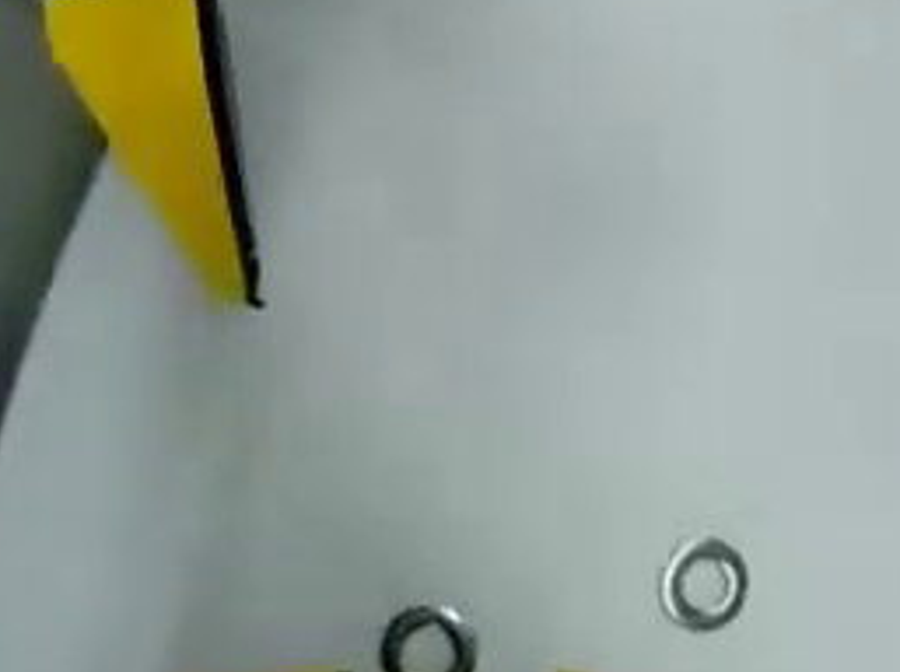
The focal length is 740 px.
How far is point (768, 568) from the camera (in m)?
0.140
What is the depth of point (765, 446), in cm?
14.8
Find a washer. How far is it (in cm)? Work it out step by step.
Pixel: (428, 652)
Edges: (379, 652), (474, 652)
Span in the image = 474 − 379 = 95 px
True span ≈ 1.9 cm
Distance from the camera = focal length × true span / span in the image = 740 × 1.9 / 95 = 14.8 cm
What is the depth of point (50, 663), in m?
0.139
